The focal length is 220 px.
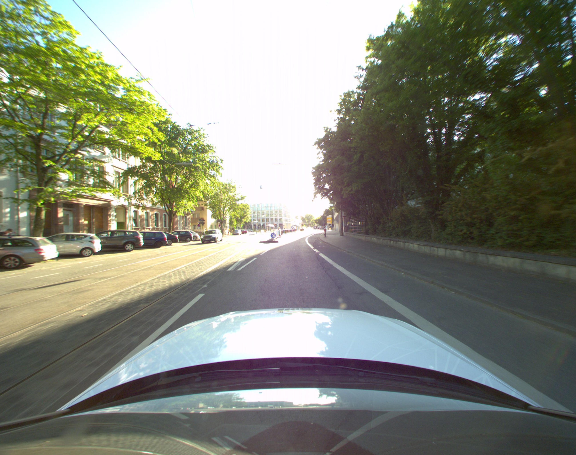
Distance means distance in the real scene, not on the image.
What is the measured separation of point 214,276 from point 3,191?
17999mm

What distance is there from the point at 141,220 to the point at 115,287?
86.4ft

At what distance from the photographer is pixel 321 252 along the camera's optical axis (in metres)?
13.8

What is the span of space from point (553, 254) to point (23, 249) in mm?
19818

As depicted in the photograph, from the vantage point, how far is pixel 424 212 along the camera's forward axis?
11747mm

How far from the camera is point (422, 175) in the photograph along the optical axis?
1141 centimetres

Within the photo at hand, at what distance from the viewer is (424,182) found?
1145 centimetres

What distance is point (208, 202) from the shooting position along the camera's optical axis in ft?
161

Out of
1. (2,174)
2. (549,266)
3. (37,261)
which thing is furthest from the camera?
(2,174)

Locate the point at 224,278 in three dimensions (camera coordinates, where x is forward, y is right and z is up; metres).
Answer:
(6.62, -2.09, -1.57)

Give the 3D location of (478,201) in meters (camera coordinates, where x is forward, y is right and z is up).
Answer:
(8.25, 7.15, 0.92)

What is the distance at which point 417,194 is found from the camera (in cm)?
1117

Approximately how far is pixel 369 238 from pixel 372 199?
13.1 ft

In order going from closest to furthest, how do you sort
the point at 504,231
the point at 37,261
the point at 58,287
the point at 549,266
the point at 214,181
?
the point at 549,266 → the point at 58,287 → the point at 504,231 → the point at 37,261 → the point at 214,181

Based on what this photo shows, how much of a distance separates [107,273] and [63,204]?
1579 cm

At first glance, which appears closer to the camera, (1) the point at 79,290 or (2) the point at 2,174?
(1) the point at 79,290

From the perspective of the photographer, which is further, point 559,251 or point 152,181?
point 152,181

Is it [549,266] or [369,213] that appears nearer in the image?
[549,266]

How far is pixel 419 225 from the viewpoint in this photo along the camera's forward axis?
41.7 ft

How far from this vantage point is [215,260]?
10677mm

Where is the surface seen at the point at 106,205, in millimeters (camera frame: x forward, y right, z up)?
(22204, -19097, 2151)

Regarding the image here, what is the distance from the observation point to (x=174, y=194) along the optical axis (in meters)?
23.0

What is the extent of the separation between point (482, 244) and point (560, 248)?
2.27 meters
